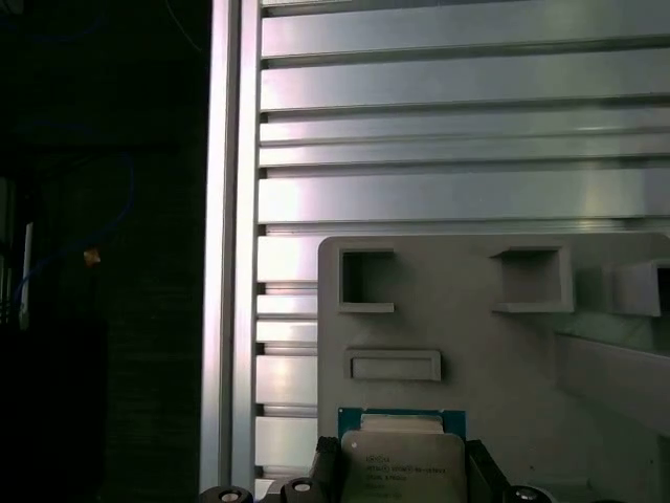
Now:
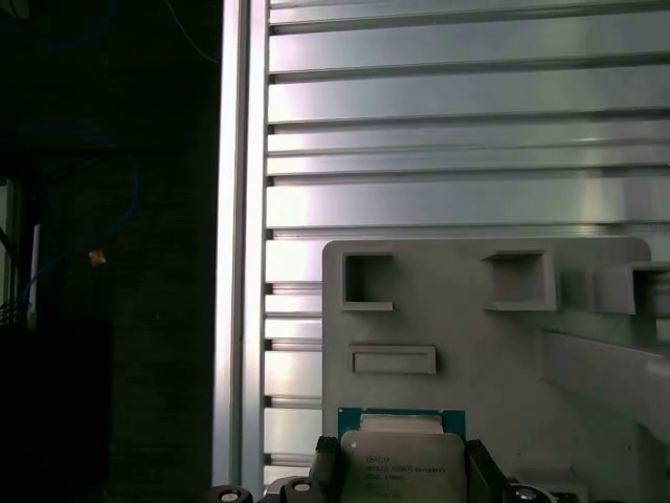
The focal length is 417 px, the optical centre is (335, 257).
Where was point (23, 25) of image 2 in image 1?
[16, 21]
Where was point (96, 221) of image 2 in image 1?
[91, 220]
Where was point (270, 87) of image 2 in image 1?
[263, 73]
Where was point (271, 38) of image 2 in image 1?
[264, 20]
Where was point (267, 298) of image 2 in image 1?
[259, 298]
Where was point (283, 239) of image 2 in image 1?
[276, 235]
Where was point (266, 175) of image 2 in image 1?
[258, 167]
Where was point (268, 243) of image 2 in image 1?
[260, 239]
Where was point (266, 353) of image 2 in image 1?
[258, 358]
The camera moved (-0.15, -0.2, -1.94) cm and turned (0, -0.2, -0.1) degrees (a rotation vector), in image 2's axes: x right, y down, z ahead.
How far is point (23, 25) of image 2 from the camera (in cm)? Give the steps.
In image 1: (16, 21)
Lens distortion: small
Without the rotation = (16, 21) rotated by (0, 0.2, 0.1) degrees = (19, 21)
Disparity in x = 19 - 23 = -4 px, too small to triangulate
Depth by eye ≈ 133.4 cm
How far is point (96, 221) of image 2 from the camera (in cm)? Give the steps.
In image 1: (91, 220)
Lens distortion: small
Without the rotation = (91, 220) rotated by (0, 0.2, 0.1) degrees = (93, 220)
Disparity in x = 93 - 96 = -3 px, too small to triangulate
Depth by eye ≈ 126.4 cm
